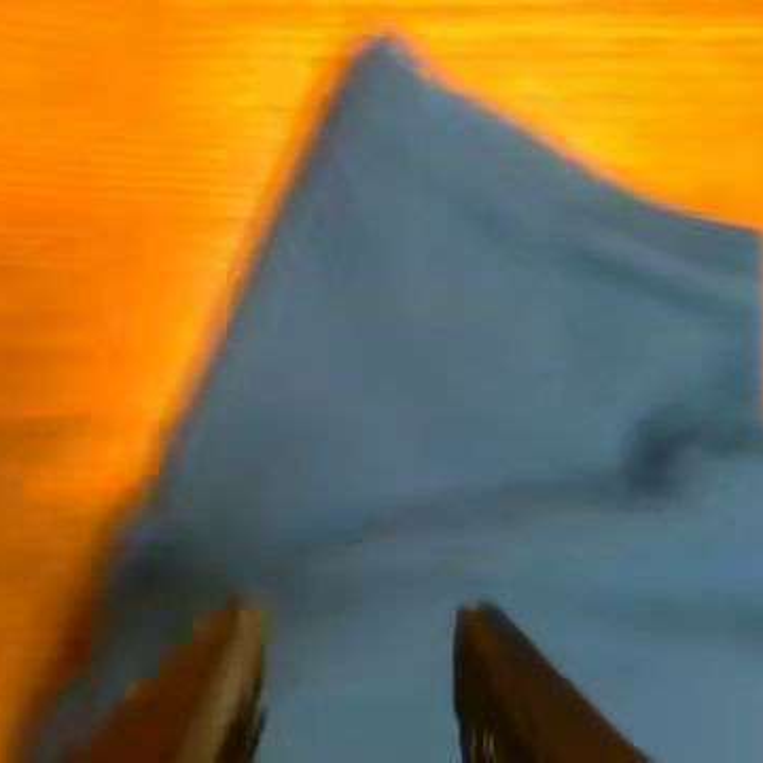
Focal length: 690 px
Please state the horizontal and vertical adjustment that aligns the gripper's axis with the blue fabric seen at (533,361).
right by 5.5 cm; down by 2.1 cm
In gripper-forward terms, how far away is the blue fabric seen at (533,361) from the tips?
13.6 cm
